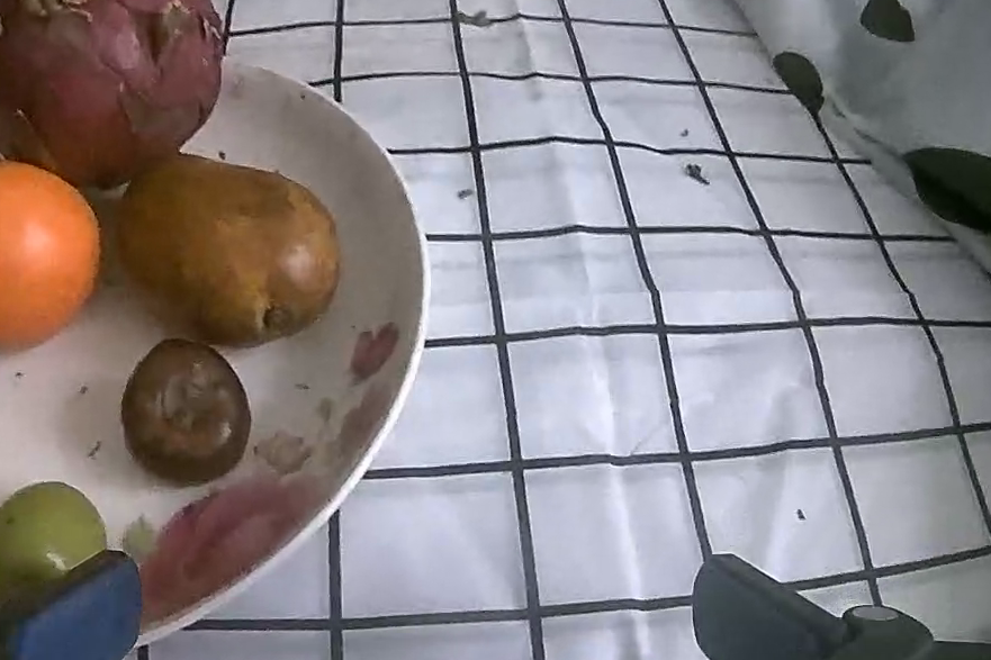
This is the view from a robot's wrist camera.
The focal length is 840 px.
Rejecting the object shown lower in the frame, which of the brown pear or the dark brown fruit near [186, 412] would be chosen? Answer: The brown pear.
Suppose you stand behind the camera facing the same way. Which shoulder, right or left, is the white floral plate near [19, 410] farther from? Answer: Right.
